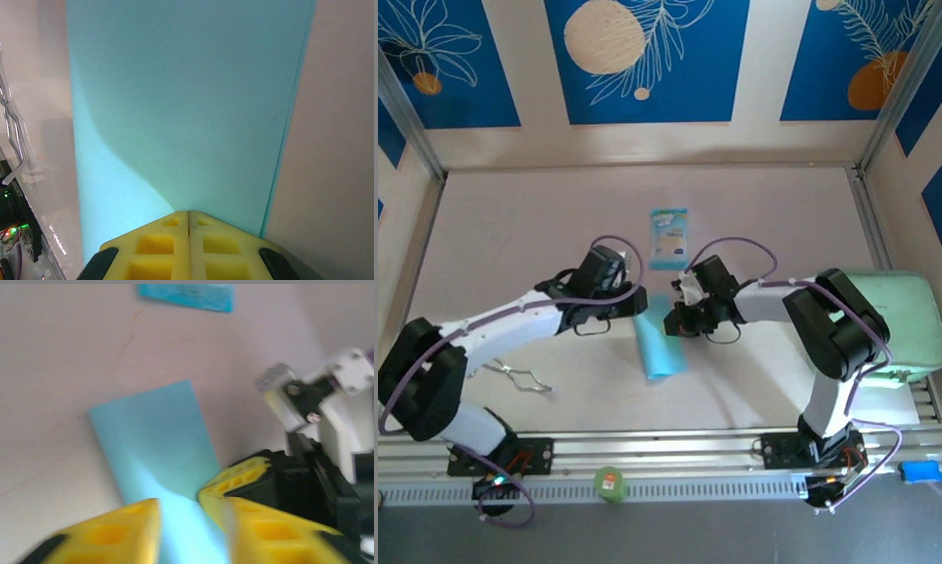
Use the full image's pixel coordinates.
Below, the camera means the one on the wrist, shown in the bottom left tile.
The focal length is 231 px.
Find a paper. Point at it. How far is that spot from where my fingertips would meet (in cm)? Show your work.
Where the fingertips would meet: at (191, 509), depth: about 9.4 cm
Paper: at (152, 435), depth: about 18.2 cm
Forward = object depth - fingertip depth = 18.2 - 9.4 = 8.8 cm
Right of the fingertips: about -2.9 cm
Down from the fingertips: about -2.5 cm
Straight-line distance = sqrt(forward^2 + right^2 + down^2) = sqrt(8.8^2 + (-2.9)^2 + (-2.5)^2) = 9.6 cm
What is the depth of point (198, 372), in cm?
20.3
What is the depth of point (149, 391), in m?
0.18
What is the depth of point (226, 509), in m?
0.16
